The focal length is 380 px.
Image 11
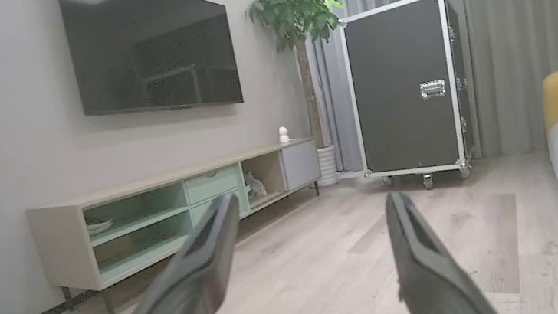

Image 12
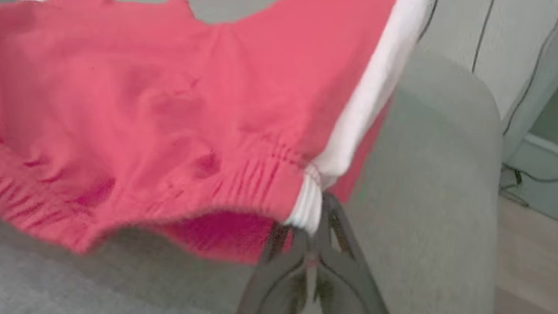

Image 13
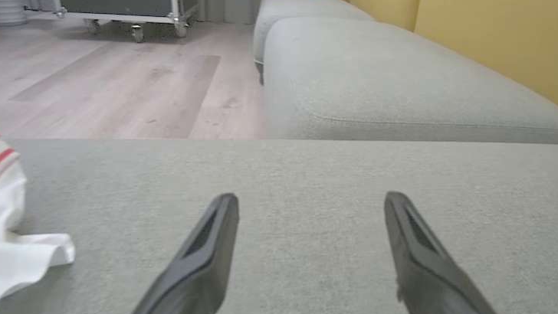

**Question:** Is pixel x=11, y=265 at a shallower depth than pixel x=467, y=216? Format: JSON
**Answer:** {"value": true}

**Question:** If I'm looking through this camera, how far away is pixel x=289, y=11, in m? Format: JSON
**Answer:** {"value_m": 1.7}

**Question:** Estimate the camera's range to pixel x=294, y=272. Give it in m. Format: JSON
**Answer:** {"value_m": 0.2}

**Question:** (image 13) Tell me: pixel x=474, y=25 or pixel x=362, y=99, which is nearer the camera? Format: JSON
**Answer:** {"value": "pixel x=362, y=99"}

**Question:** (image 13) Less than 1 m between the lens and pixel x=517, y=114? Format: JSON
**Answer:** {"value": true}

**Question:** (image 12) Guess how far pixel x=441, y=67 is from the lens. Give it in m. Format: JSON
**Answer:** {"value_m": 0.4}

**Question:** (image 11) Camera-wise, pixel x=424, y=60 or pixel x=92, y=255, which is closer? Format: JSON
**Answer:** {"value": "pixel x=92, y=255"}

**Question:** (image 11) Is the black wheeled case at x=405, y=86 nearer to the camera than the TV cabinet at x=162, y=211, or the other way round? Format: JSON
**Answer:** {"value": "TV cabinet"}

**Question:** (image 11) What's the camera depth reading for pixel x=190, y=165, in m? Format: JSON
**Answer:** {"value_m": 2.5}

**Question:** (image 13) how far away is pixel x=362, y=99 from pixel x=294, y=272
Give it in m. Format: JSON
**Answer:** {"value_m": 0.5}

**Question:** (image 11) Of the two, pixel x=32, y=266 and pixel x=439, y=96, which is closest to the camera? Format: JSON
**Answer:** {"value": "pixel x=32, y=266"}

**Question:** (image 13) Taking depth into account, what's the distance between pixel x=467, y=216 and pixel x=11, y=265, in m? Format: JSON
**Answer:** {"value_m": 0.3}

